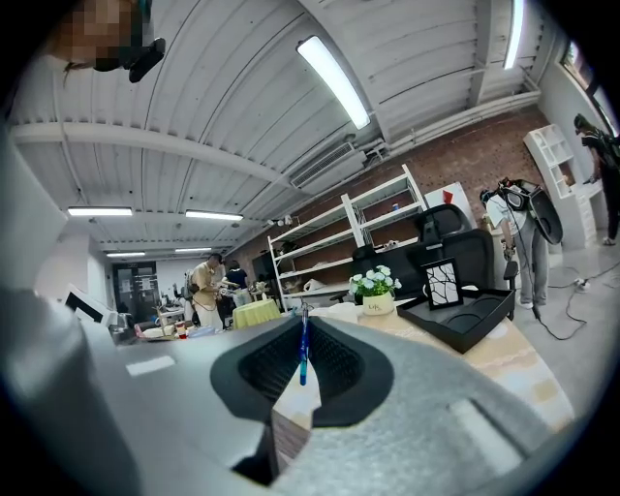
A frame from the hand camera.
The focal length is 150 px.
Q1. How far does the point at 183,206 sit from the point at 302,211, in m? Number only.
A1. 2.71

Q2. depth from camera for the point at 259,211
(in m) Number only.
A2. 3.86

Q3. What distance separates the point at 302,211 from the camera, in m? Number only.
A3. 3.52

